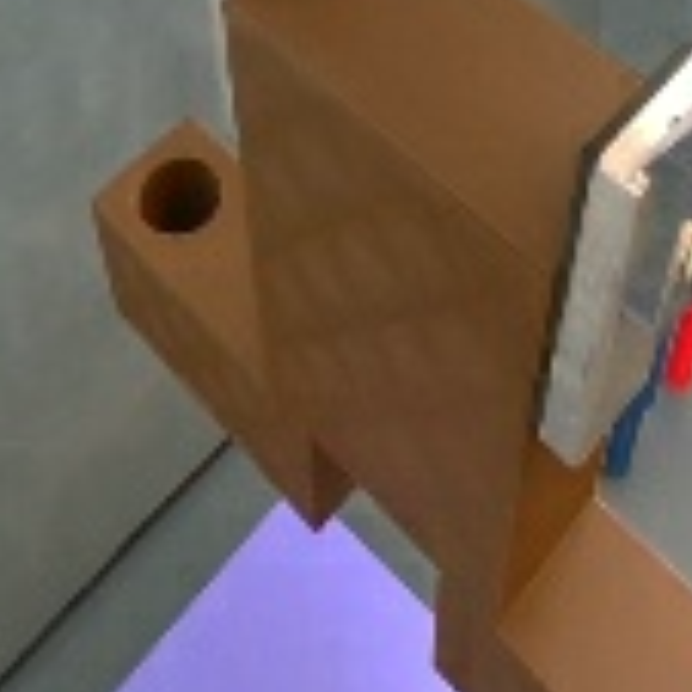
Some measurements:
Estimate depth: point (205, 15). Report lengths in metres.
Around 0.505 m
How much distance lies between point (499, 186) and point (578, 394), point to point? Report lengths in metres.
Around 0.024 m
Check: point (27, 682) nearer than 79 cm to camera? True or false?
True
